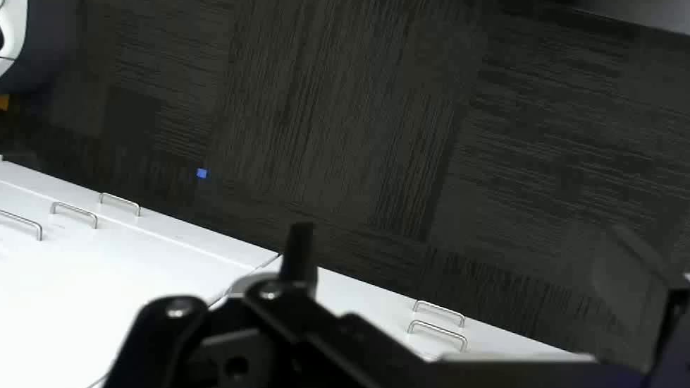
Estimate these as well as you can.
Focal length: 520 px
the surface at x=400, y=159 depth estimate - 122.3 cm
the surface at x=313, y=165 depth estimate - 126.9 cm
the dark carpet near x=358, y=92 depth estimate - 122.1 cm
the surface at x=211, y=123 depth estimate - 130.9 cm
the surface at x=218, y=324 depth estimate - 11.3 cm
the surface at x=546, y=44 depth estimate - 111.9 cm
